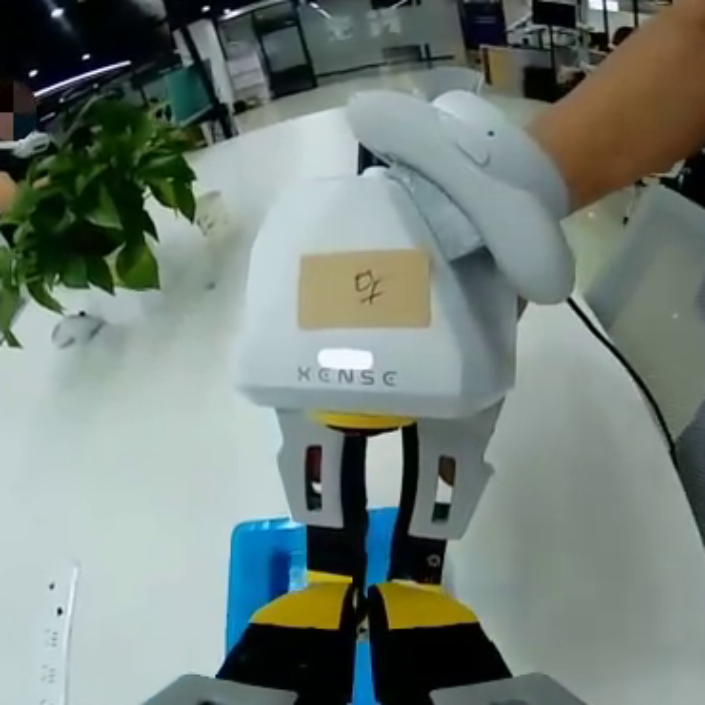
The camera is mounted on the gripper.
(1) Before I go further, how long is the tan sticker? Report lengths in inches. Leave out the unit.
Solution: 1.0
